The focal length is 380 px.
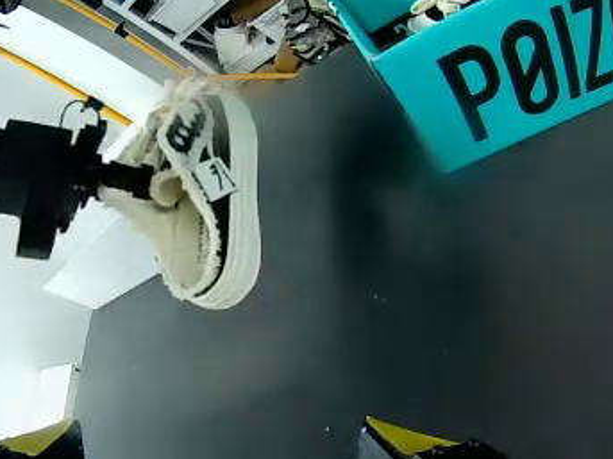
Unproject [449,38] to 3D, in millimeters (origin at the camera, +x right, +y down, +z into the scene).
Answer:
(116, -149, 250)

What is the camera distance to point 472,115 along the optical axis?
0.308 m

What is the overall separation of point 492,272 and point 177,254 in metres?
0.269

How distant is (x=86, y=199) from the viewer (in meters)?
0.288

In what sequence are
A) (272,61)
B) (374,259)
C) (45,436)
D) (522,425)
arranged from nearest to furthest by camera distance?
(45,436), (522,425), (374,259), (272,61)

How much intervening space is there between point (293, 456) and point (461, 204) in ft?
0.958

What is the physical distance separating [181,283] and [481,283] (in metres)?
0.252

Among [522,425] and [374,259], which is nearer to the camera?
[522,425]

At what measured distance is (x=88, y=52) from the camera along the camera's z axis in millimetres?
1845

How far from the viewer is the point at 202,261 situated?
0.946 feet

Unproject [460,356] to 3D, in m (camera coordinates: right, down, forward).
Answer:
(0.131, 0.097, 0.281)

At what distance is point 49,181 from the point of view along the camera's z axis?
0.769ft

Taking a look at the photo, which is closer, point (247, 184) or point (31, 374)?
point (247, 184)

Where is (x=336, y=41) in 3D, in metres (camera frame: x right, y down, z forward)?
(0.192, -0.933, 1.711)

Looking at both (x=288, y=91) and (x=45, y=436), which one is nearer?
(x=45, y=436)

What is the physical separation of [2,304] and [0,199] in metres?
1.453

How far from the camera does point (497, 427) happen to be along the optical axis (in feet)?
0.763

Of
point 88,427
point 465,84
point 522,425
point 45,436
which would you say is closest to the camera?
point 45,436

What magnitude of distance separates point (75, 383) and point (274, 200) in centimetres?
102.9

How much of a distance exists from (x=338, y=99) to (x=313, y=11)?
1.306 metres

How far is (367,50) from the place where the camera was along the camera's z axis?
27.7cm

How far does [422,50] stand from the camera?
259 mm

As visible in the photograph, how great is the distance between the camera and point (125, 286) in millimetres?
630
